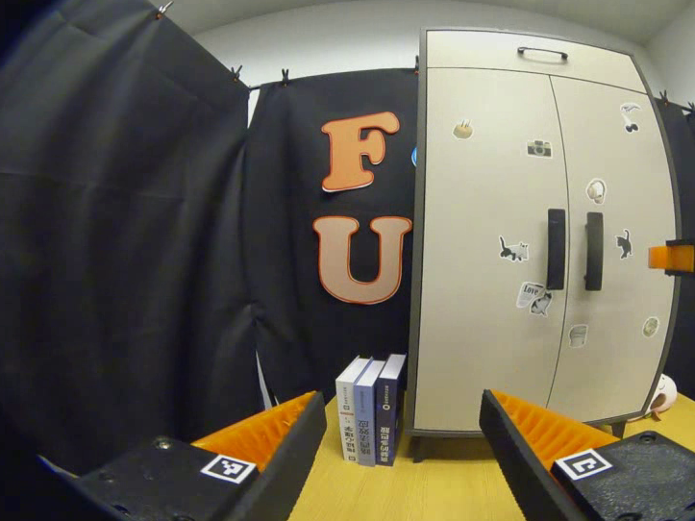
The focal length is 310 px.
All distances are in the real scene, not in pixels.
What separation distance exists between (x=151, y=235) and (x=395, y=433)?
78.4 centimetres

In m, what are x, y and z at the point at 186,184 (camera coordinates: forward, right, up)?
(0.803, -0.491, 0.246)

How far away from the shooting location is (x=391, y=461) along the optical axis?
1.807ft

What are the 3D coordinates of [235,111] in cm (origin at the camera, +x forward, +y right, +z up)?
(97.8, -44.4, 61.9)

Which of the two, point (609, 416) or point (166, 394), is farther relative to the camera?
point (166, 394)

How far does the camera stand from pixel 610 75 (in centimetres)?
35.6

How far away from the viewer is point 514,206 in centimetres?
45.4

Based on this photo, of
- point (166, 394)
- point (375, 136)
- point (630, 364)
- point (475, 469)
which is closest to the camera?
point (630, 364)

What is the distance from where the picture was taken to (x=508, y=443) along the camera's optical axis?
3.60 inches

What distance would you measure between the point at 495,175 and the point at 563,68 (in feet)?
1.149

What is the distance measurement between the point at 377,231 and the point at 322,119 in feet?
1.677

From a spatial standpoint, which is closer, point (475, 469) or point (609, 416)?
point (609, 416)

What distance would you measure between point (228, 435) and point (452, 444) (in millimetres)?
742

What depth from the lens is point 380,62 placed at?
975mm

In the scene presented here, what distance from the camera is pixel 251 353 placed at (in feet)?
3.594

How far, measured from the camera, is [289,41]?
1.058 m

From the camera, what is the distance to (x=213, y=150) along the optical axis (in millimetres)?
904

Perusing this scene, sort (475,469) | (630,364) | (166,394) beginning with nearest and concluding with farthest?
(630,364) < (475,469) < (166,394)

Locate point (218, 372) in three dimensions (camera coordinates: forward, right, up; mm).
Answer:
(977, -478, -452)

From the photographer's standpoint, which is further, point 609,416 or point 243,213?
point 243,213

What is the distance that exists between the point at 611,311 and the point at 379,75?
3.670 feet

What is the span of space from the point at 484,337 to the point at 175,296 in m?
0.792

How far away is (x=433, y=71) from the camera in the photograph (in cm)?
48.4
